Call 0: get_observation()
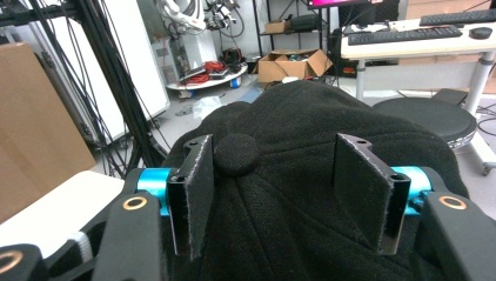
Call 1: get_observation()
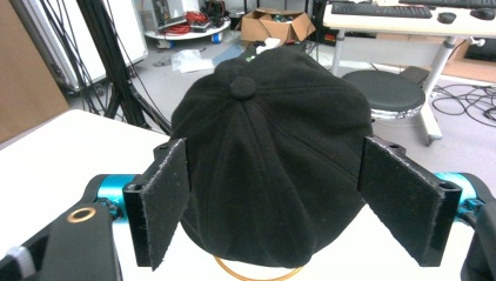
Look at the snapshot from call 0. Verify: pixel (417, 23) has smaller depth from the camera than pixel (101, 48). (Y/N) N.
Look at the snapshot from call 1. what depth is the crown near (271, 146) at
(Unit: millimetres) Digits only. 186
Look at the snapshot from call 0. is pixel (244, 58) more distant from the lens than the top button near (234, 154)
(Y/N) Y.
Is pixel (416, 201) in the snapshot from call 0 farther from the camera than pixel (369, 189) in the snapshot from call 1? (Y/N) N.
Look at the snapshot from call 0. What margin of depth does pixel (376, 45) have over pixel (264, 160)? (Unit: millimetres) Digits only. 1020
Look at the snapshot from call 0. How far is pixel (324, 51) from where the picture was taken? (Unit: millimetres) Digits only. 2587
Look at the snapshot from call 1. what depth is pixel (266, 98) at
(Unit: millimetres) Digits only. 194
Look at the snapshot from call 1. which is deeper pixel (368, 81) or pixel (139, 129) pixel (368, 81)
